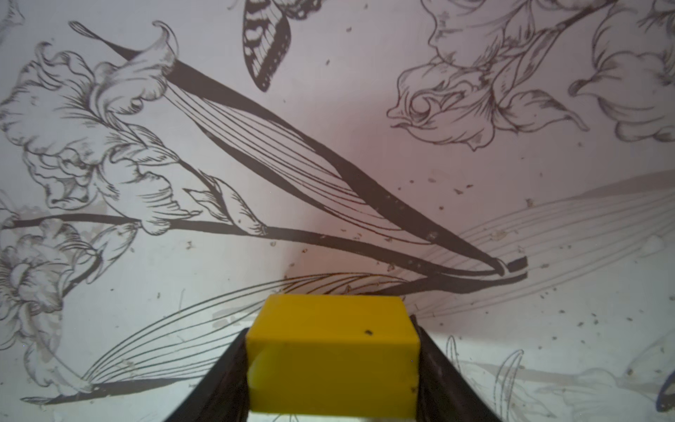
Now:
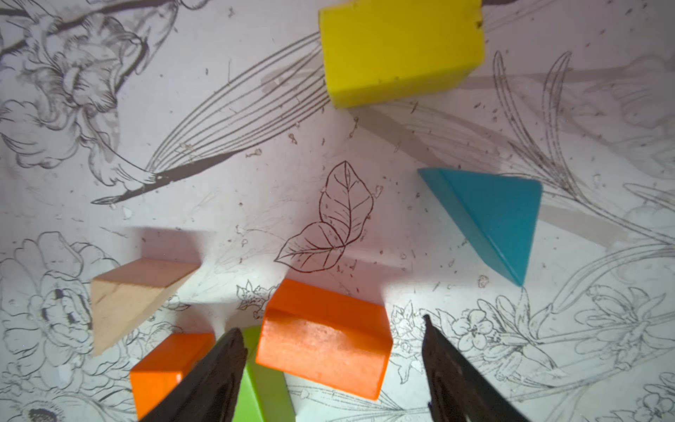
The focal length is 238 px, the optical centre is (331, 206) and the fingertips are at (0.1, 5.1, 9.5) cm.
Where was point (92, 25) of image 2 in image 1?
[49, 228]
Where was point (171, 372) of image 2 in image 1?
out of view
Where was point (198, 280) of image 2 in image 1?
out of view
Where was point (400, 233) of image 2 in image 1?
out of view
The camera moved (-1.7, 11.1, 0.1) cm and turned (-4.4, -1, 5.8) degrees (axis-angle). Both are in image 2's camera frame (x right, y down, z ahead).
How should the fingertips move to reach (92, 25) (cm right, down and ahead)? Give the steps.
Match in image 1: (49, 228)
Lens distortion: small
With the camera's turn undone = (49, 228) rotated by (4.4, 1, -5.8) degrees = (64, 237)
Parallax in y = 237 - 25 = 212 px
Pixels from centre = 237 - 206 = 31 px
Depth = (focal length * move down - pixels from centre * move ahead) / parallax = (238 * 11.1 - 31 * 0.1) / 212 = (2641.8 - 3.1) / 212 = 2638.7 / 212 = 12.4 cm
Right of the camera: about -12.5 cm
Down from the camera: about -8.8 cm
Offset = (right, down, depth) - fingertips = (-12.5, -8.8, 12.4) - (0.1, 5.1, 9.5) = (-12.6, -13.9, 2.9) cm
Between the fingers? no
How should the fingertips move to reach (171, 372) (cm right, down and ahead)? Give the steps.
Match in image 1: out of view, so can't triangulate
Estimated depth: about 11.9 cm
Right of the camera: about -8.0 cm
Down from the camera: about 7.7 cm
Offset = (right, down, depth) - fingertips = (-8.0, 7.7, 11.9) - (0.1, 5.1, 9.5) = (-8.1, 2.6, 2.4) cm
Between the fingers? no
